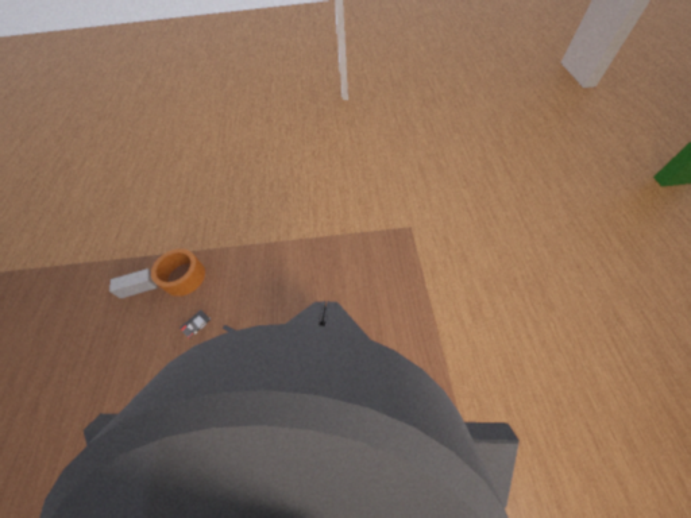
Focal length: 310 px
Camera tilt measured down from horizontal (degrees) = 58
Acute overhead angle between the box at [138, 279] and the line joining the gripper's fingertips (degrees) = 19
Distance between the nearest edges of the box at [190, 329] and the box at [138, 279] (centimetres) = 13.0
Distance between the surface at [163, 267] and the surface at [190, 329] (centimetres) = 16.9
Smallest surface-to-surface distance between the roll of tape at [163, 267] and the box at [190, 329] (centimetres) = 5.8
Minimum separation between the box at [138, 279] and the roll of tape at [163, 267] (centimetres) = 1.4
